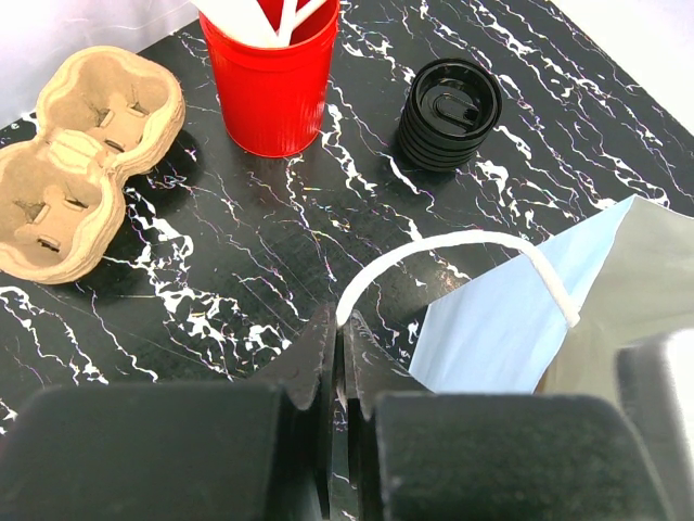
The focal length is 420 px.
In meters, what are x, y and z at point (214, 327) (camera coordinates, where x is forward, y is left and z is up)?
(0.392, 0.125, -0.058)

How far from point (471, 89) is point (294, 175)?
199mm

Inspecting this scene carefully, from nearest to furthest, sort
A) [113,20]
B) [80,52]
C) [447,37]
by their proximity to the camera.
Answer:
[80,52]
[113,20]
[447,37]

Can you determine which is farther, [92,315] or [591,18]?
[591,18]

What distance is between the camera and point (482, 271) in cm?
44.9

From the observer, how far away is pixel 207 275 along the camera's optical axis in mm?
404

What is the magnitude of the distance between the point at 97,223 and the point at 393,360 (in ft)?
1.061

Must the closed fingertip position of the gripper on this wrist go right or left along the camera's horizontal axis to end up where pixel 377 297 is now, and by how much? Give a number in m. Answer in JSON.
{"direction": "right", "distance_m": 0.031}

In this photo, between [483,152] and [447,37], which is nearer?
[483,152]

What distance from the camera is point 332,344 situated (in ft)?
0.366

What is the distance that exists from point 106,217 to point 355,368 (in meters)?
0.321

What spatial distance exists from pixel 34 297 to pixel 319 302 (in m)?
0.256

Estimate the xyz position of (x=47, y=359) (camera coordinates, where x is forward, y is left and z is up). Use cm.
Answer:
(36.4, 26.2, -8.3)

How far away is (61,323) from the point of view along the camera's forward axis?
0.373 meters

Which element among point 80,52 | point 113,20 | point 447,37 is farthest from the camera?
point 447,37

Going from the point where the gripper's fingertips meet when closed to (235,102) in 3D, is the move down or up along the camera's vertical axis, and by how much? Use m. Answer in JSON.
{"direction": "up", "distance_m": 0.162}

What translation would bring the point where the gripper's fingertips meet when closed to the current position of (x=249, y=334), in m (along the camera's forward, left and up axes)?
(0.247, 0.090, -0.047)

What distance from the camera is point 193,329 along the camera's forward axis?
389mm

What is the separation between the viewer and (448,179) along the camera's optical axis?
1.543 feet

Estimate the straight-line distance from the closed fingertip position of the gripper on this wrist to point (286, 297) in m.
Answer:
0.267

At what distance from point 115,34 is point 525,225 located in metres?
0.471

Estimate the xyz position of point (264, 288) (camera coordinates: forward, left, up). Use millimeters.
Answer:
(409, 82, -23)

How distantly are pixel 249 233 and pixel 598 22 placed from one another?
0.539 m

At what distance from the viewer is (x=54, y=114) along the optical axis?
0.357 meters

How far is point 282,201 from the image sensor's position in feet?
1.425

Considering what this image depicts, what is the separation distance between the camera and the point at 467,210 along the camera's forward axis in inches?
18.29

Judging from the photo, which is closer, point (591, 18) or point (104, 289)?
point (104, 289)
